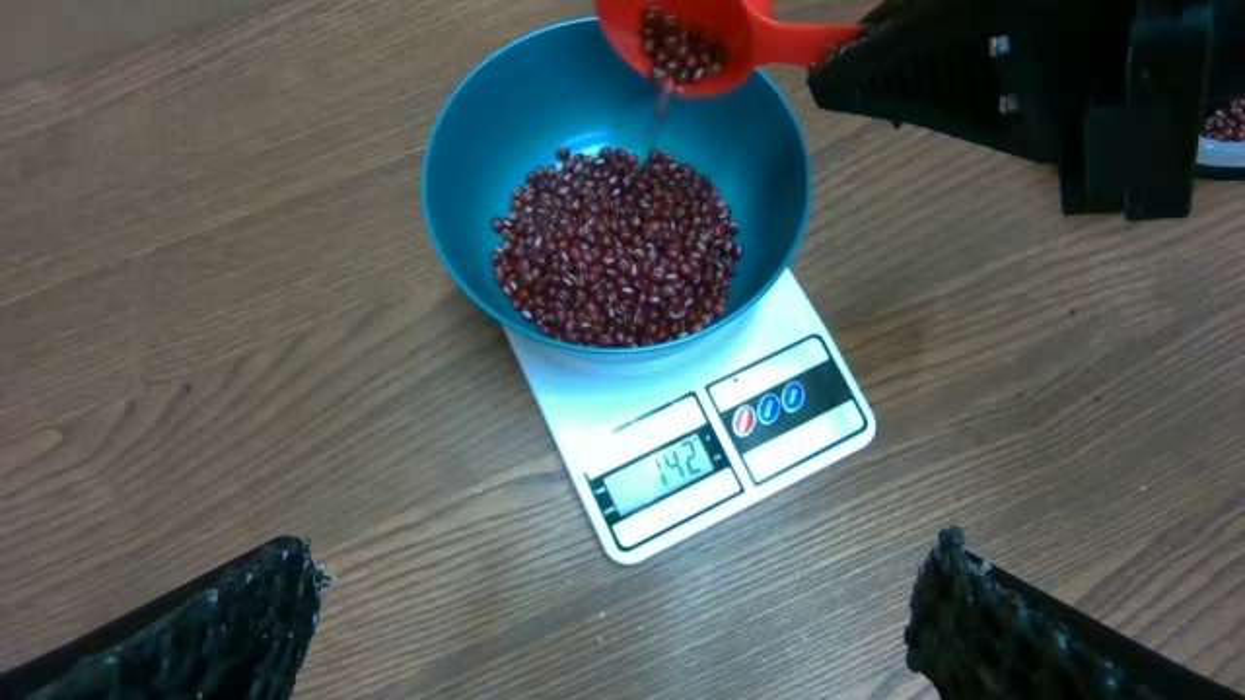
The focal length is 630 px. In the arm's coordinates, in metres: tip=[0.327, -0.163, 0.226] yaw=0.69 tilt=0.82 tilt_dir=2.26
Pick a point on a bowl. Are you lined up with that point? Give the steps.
Bowl: at (551, 96)
Spot straight below the gripper: (621, 585)
Error right in the picture: about -0.038 m
Error up in the picture: about 0.234 m
Picture right, in the arm's axes = (cos(yaw), sin(yaw)) = (cos(0.69), sin(0.69)) = (0.771, 0.637)
Picture up, in the arm's axes = (-sin(yaw), cos(yaw)) = (-0.637, 0.771)
Move = error right * picture right + error up * picture up = -0.038 * (0.771, 0.637) + 0.234 * (-0.637, 0.771) = (-0.178, 0.156) m
New position = tip + move = (0.327, -0.163) + (-0.178, 0.156) = (0.149, -0.007) m
Length of the move = sqrt((-0.178)^2 + 0.156^2) = 0.237 m
Lined up (within 0.02 m)? 0.237 >= 0.02, so no
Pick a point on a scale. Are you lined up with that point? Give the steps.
Scale: at (693, 426)
Spot straight below the gripper: (621, 585)
Error right in the picture: about 0.036 m
Error up in the picture: about 0.075 m
Picture right, in the arm's axes = (cos(yaw), sin(yaw)) = (cos(0.69), sin(0.69)) = (0.771, 0.637)
Picture up, in the arm's axes = (-sin(yaw), cos(yaw)) = (-0.637, 0.771)
Move = error right * picture right + error up * picture up = 0.036 * (0.771, 0.637) + 0.075 * (-0.637, 0.771) = (-0.020, 0.081) m
New position = tip + move = (0.327, -0.163) + (-0.020, 0.081) = (0.307, -0.082) m
Length of the move = sqrt((-0.020)^2 + 0.081^2) = 0.083 m
Lined up (within 0.02 m)? 0.083 >= 0.02, so no
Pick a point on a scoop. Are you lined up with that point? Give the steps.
Scoop: at (763, 39)
Spot straight below the gripper: (621, 585)
Error right in the picture: about 0.047 m
Error up in the picture: about 0.174 m
Picture right, in the arm's axes = (cos(yaw), sin(yaw)) = (cos(0.69), sin(0.69)) = (0.771, 0.637)
Picture up, in the arm's axes = (-sin(yaw), cos(yaw)) = (-0.637, 0.771)
Move = error right * picture right + error up * picture up = 0.047 * (0.771, 0.637) + 0.174 * (-0.637, 0.771) = (-0.075, 0.164) m
New position = tip + move = (0.327, -0.163) + (-0.075, 0.164) = (0.252, 0.001) m
Length of the move = sqrt((-0.075)^2 + 0.164^2) = 0.180 m
Lined up (within 0.02 m)? 0.180 >= 0.02, so no
